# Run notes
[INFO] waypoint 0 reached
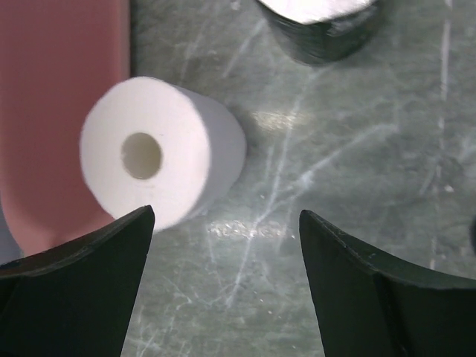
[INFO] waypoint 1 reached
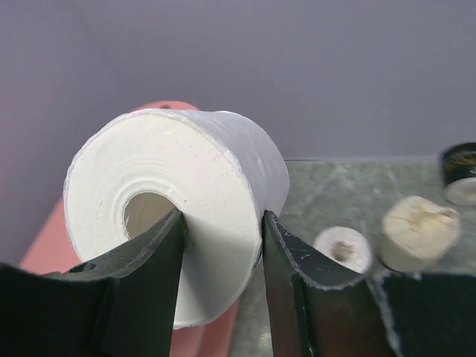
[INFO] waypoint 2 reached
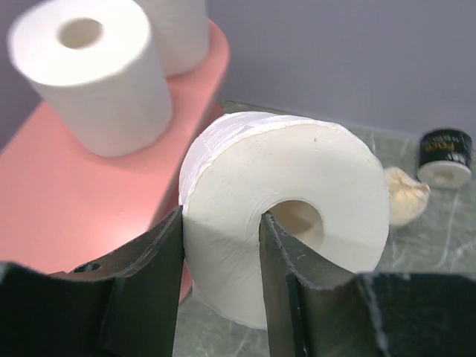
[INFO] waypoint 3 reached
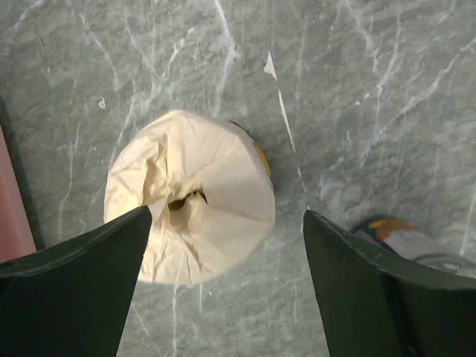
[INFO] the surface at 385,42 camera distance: 26.6 cm
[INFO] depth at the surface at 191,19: 28.1 cm
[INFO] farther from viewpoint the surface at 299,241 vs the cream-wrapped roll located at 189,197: the surface at 299,241
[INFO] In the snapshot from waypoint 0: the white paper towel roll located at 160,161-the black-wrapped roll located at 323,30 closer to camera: the black-wrapped roll
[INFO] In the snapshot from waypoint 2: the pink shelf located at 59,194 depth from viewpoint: 27.6 cm
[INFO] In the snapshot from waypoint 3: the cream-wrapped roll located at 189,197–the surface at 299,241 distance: 15.3 cm
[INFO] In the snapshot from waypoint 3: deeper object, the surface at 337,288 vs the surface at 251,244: the surface at 251,244
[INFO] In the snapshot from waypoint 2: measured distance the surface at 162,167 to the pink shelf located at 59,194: 10.0 cm
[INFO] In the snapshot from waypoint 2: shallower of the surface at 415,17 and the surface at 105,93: the surface at 105,93
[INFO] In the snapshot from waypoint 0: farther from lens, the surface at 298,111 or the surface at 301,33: the surface at 298,111
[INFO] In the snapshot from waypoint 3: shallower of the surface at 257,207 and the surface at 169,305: the surface at 257,207
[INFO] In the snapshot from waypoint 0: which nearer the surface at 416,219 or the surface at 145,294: the surface at 416,219
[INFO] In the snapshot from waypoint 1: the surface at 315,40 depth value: 51.4 cm
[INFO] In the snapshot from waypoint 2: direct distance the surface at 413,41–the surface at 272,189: 55.9 cm
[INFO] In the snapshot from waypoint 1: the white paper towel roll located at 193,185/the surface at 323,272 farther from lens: the white paper towel roll located at 193,185
